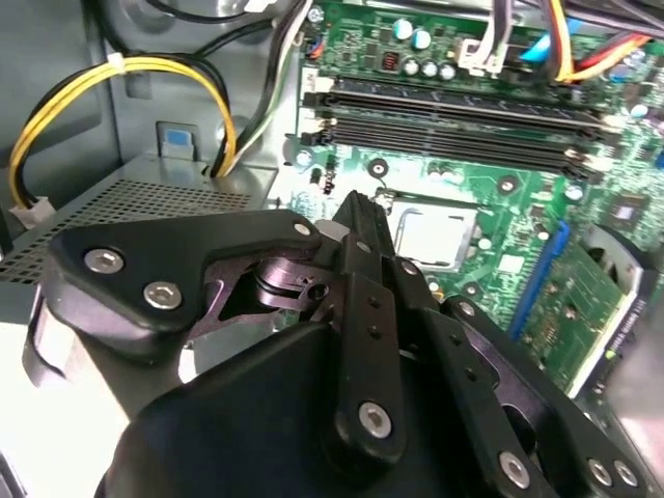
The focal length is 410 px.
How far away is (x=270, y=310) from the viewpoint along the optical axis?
4.37 inches

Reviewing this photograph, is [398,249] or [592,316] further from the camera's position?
[398,249]

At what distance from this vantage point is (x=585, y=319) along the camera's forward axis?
208 mm

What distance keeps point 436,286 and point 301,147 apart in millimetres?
122

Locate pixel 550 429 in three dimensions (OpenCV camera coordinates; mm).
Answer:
(49, 41, 90)

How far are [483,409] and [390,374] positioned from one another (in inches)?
0.75

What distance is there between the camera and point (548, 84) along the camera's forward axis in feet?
0.668

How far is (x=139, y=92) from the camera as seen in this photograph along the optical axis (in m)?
0.231

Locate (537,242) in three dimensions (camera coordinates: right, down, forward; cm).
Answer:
(12.8, -0.3, 25.2)

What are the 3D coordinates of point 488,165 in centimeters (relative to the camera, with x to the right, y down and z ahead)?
(8.8, -4.6, 23.0)

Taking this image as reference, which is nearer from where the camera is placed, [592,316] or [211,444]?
[211,444]

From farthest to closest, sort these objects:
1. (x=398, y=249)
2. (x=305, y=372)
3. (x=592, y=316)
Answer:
(x=398, y=249) > (x=592, y=316) > (x=305, y=372)

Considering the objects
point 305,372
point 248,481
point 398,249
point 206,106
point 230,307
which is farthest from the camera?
point 398,249

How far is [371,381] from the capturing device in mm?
71

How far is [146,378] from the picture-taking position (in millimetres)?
68

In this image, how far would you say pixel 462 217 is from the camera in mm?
242

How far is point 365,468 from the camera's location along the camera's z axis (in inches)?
2.33

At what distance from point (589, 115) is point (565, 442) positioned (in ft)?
0.575

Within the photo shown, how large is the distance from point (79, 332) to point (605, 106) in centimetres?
24.5

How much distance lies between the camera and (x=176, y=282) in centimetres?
7.5

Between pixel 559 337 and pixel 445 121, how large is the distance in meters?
0.135

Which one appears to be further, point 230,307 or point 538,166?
point 538,166

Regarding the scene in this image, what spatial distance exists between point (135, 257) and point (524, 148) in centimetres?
20.7
